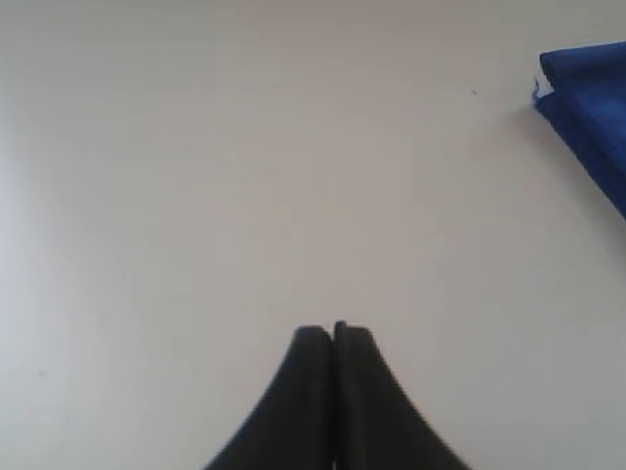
- the spot at pixel (589, 173) → the spot at pixel (174, 48) length (centimeters): 27.3
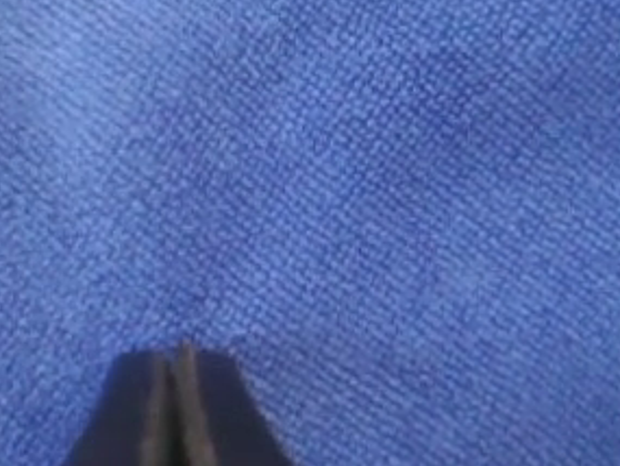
- the spot at pixel (7, 186) → the spot at pixel (544, 53) length (centimeters): 6.1
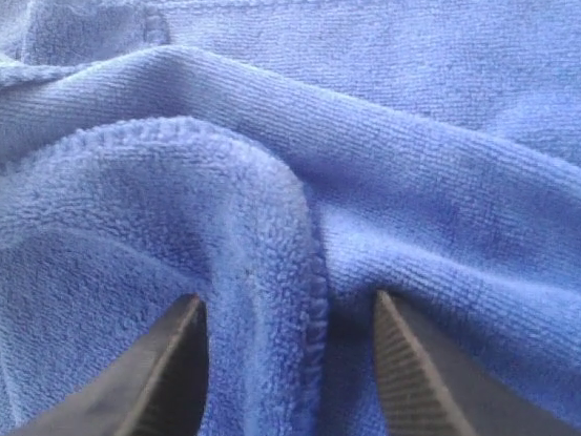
- the spot at pixel (373, 210) → the spot at pixel (325, 13) length (centimeters): 6.0
